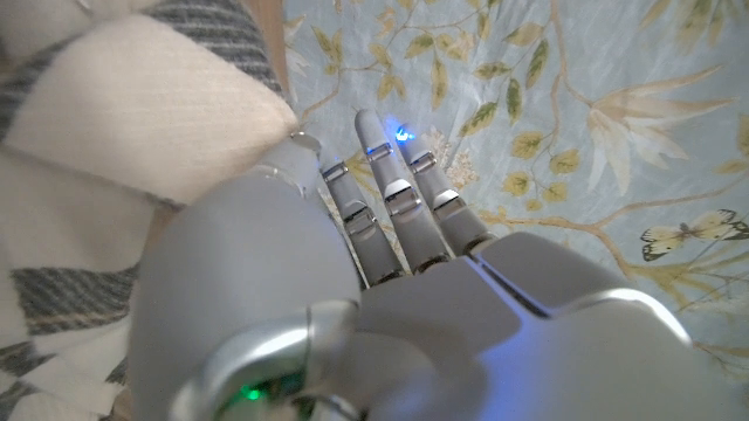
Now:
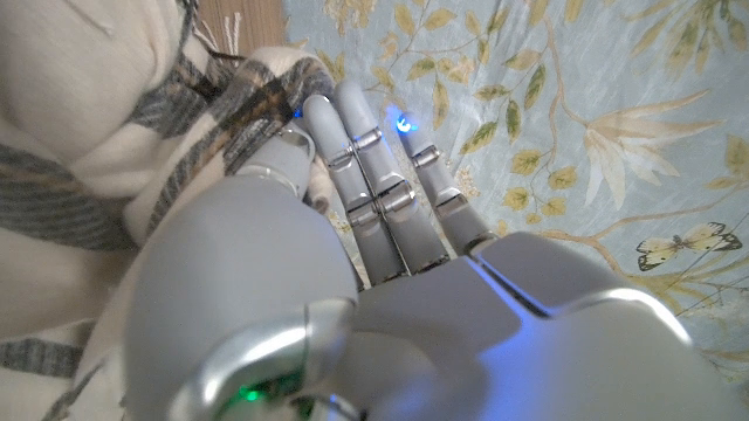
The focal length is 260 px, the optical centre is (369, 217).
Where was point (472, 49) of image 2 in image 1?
[471, 24]
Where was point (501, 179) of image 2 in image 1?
[501, 163]
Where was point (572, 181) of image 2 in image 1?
[575, 165]
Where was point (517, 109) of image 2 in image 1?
[519, 88]
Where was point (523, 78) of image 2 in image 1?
[525, 55]
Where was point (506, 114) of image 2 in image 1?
[506, 93]
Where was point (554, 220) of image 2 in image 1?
[555, 207]
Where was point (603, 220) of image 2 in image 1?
[606, 207]
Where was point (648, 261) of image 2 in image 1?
[653, 250]
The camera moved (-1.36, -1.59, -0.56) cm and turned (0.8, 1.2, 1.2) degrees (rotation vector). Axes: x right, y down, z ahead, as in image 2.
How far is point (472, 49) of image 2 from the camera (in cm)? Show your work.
Match in image 1: (471, 24)
Lens distortion: small, but non-square pixels can throw off triangulation
Estimated depth ≈ 27.7 cm
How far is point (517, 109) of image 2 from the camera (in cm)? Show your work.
Match in image 1: (519, 88)
Lens distortion: small, but non-square pixels can throw off triangulation
Estimated depth ≈ 29.1 cm
